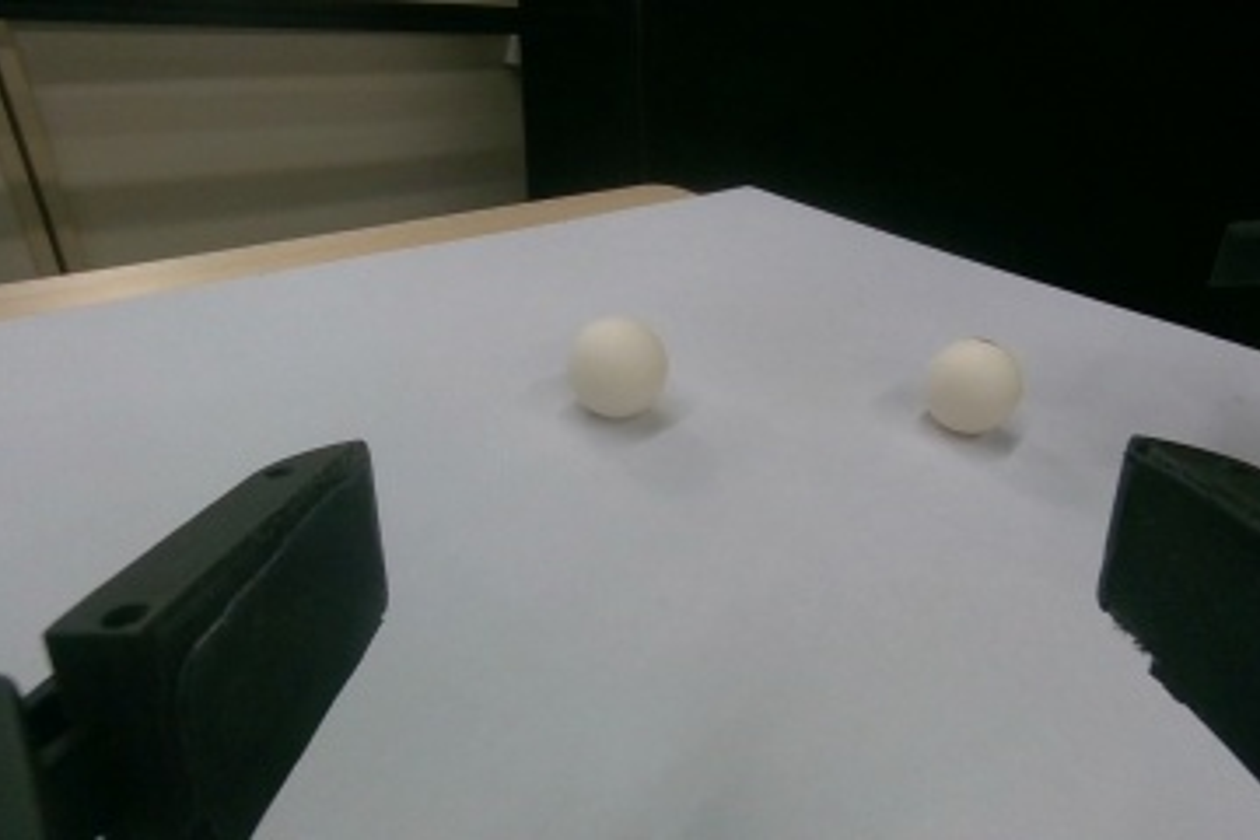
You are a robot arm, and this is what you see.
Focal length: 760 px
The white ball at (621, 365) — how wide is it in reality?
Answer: 1.4 inches.
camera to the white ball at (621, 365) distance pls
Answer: 11.3 inches.
